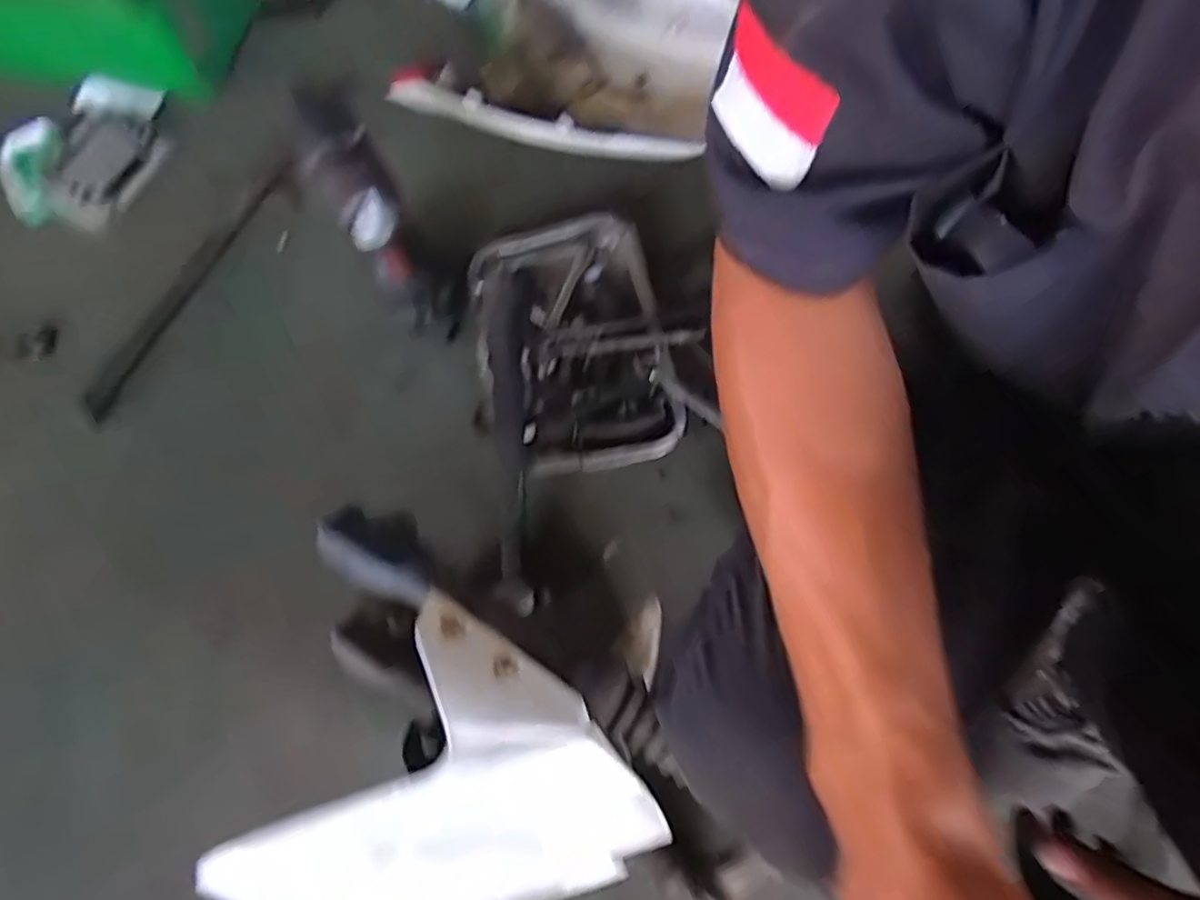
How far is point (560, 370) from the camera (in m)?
0.733
